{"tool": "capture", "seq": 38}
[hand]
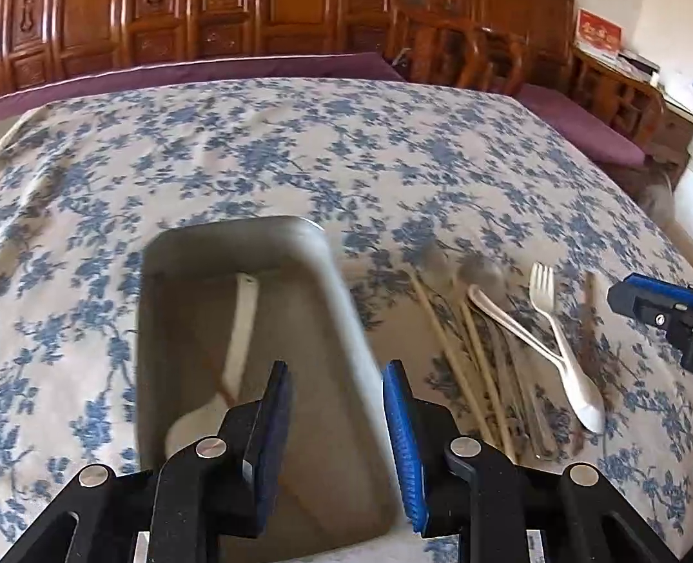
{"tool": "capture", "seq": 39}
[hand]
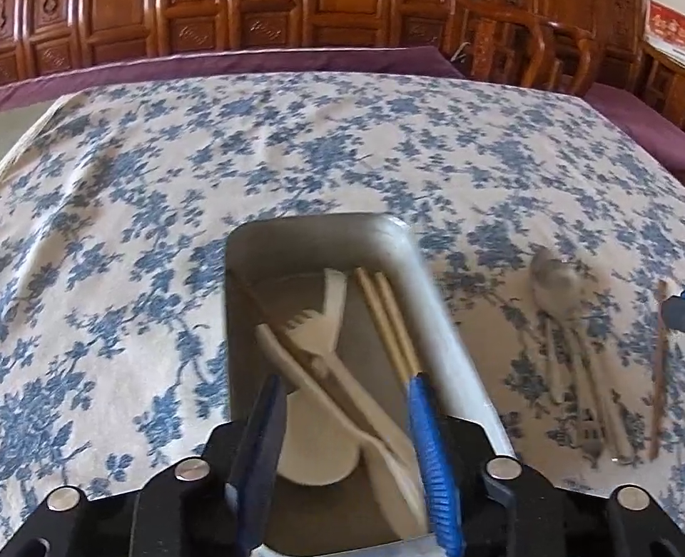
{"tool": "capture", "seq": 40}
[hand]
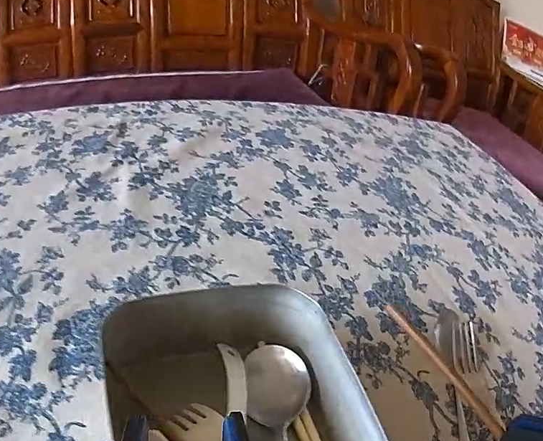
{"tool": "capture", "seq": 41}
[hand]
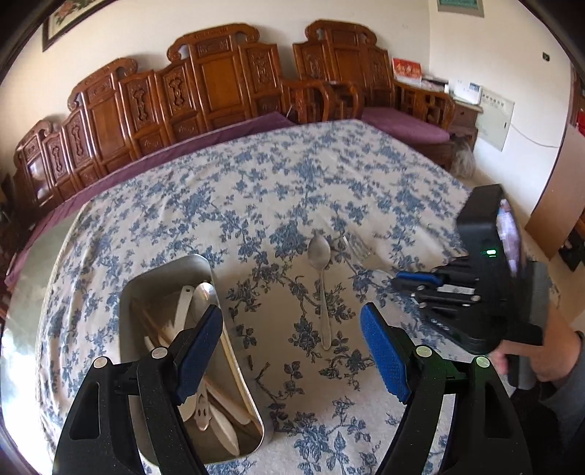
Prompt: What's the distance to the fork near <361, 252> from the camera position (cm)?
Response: 28.7

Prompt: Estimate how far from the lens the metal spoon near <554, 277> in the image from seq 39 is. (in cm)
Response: 32.0

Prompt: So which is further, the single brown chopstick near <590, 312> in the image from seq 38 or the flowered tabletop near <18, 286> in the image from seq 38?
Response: single brown chopstick

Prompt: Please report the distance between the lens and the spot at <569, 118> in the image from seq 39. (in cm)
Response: 64.5

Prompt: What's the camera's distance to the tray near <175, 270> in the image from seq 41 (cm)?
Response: 23.9

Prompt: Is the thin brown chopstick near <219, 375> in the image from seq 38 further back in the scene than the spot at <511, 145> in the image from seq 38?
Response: No.

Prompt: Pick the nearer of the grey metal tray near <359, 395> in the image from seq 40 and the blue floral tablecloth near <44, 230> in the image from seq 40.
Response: grey metal tray

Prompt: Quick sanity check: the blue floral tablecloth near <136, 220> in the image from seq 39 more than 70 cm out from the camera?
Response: No.

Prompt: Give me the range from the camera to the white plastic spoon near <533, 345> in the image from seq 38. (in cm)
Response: 27.0

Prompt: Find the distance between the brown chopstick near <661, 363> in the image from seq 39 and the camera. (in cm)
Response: 28.3

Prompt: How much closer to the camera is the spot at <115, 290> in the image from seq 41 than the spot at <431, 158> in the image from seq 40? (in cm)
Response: 37.4

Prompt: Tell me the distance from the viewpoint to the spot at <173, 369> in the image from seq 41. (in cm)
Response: 6.5

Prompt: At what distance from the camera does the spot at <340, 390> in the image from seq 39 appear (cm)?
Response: 24.1

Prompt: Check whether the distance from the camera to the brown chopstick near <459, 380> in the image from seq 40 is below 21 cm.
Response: No.

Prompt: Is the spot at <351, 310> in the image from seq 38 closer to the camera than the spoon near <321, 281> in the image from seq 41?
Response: Yes.

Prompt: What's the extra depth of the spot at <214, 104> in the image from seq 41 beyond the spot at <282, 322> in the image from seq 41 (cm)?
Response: 75.8

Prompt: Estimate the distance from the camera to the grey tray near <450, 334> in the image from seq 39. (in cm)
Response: 23.3

